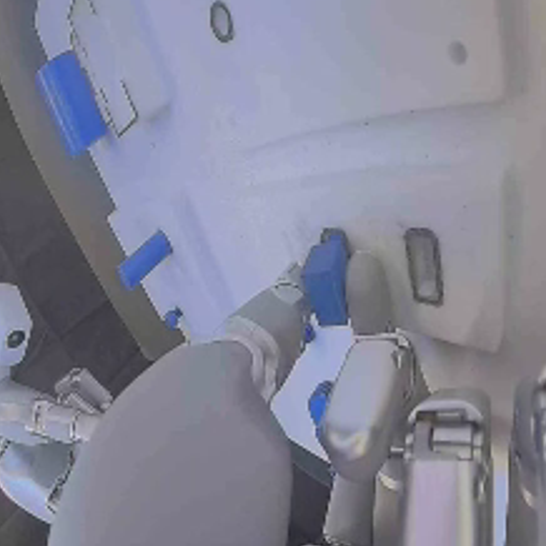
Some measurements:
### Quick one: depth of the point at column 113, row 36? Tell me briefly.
The point at column 113, row 36 sits about 15.2 centimeters away.

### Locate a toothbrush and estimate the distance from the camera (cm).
No toothbrush in view, so I can't say.

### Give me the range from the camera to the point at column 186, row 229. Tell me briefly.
The camera is 21.8 centimeters from the point at column 186, row 229.

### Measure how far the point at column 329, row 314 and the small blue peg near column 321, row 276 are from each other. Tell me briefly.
It comes to 1.2 centimeters.

